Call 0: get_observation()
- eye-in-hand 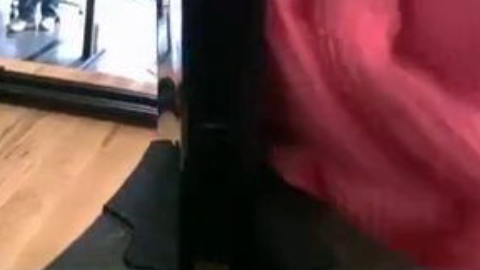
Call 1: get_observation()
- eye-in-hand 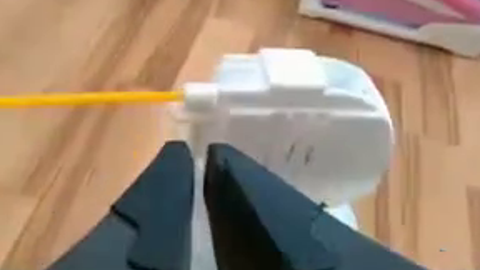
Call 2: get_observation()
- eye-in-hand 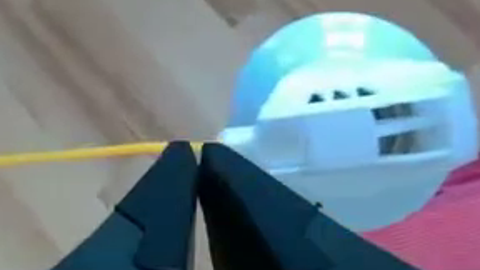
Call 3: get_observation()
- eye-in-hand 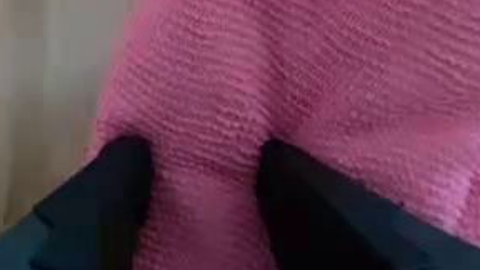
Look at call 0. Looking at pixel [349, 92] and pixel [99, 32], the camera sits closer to pixel [349, 92].
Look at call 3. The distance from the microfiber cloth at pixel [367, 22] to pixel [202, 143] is 1.4 in.
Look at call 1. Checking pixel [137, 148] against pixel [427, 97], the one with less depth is pixel [137, 148].
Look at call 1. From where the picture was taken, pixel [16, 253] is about 12.1 in away.
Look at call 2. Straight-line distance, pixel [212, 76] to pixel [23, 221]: 6.3 in.
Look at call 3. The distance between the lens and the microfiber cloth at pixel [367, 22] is 3.7 in.
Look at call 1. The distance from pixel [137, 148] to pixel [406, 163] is 7.8 in.
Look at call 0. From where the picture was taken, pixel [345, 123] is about 3.7 in away.
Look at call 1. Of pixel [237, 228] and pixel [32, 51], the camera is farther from pixel [32, 51].
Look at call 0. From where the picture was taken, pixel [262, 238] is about 2.8 in away.
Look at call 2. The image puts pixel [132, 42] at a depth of 13.2 in.
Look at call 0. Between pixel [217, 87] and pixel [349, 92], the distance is 1.1 in.
